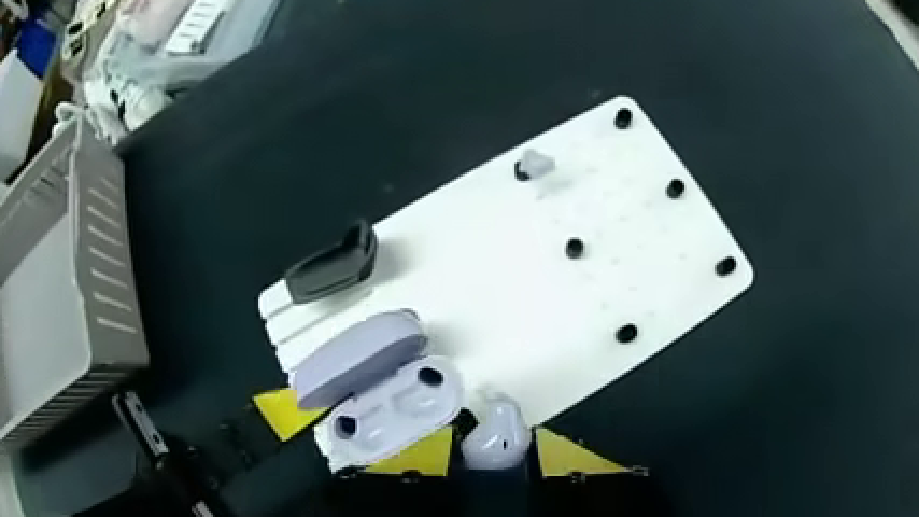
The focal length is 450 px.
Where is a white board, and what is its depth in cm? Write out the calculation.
Position in the image: (526, 319)
Opposite edges: (440, 188), (571, 406)
Apparent size = √((571 − 440)² + (406 − 188)²) = 254 px
Actual size ≈ 15.9 cm
Distance from the camera = focal length × actual size / apparent size = 450 × 15.9 / 254 = 28.2 cm
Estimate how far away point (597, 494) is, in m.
0.082
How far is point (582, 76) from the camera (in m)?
0.320
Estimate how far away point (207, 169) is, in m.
0.324
